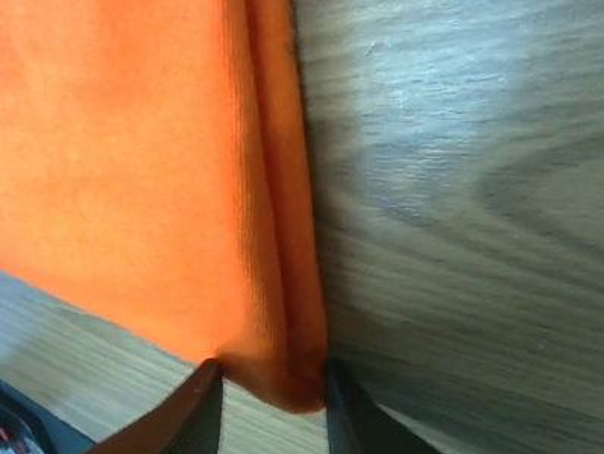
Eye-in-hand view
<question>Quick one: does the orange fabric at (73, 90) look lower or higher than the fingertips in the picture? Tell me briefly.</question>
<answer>In the picture, the orange fabric at (73, 90) appears higher than the fingertips.</answer>
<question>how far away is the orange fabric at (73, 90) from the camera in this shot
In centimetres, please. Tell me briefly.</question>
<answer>Roughly 13.0 cm from the viewpoint.</answer>
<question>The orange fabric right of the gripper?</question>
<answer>No</answer>
